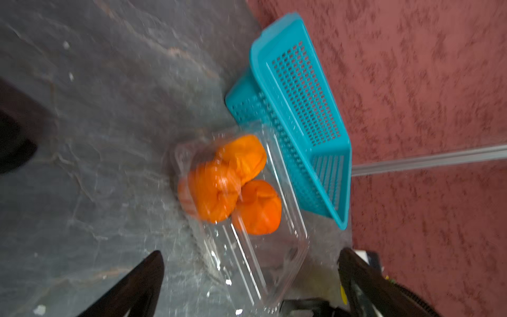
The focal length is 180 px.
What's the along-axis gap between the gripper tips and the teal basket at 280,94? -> 410 millimetres
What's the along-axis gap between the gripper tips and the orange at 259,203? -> 125 millimetres
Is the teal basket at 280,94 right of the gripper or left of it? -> right
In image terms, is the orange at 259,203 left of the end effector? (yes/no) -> no
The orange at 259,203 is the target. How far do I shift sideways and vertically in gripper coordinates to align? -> right 11 millimetres, down 71 millimetres
